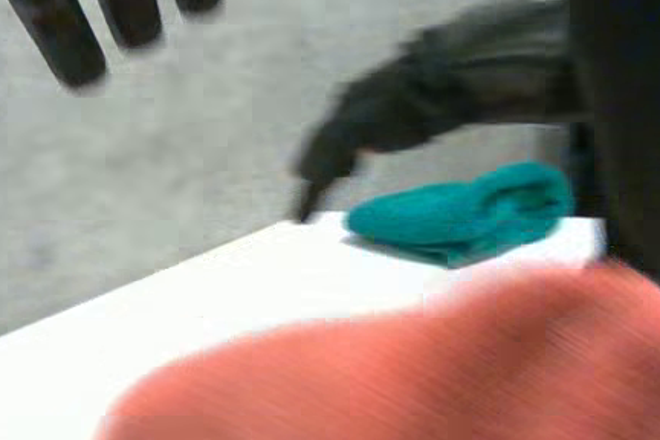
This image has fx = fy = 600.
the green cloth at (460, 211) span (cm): 24.0
